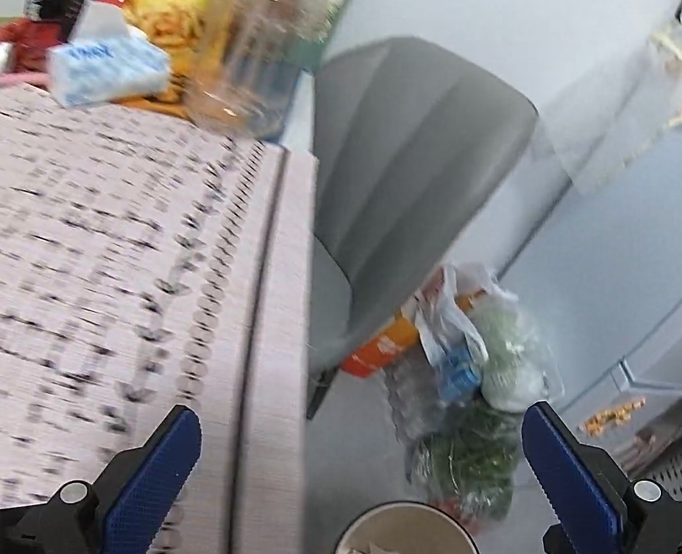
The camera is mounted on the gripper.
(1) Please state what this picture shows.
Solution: The picture shows a patterned table beside a grey chair, with bagged goods on the floor and two blue-padded gripper fingers in the foreground.
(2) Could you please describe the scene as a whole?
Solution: A table with a light, dark-patterned cover occupies the left side, with a blue and white pack and other items at its far end. A grey chair with a ribbed backrest stands next to it, and plastic bags, some holding greens, rest on the floor near pale cabinet-like surfaces. The tips of a gripper and the rim of a round container appear along the bottom edge.
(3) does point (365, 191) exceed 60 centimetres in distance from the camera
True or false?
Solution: true
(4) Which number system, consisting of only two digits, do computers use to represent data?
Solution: The binary system
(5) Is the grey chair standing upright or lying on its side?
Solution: The grey chair is standing upright.
